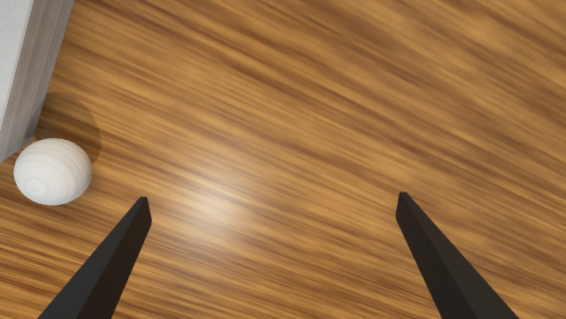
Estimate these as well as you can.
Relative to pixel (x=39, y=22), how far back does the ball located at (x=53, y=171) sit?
~30 mm

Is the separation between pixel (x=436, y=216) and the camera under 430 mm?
yes

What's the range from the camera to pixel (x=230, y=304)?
~300 mm

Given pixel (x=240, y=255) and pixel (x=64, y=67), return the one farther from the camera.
pixel (x=240, y=255)

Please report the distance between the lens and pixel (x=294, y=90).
~218 mm

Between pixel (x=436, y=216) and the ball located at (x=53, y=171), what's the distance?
~242 mm

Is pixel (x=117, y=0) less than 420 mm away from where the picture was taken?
yes

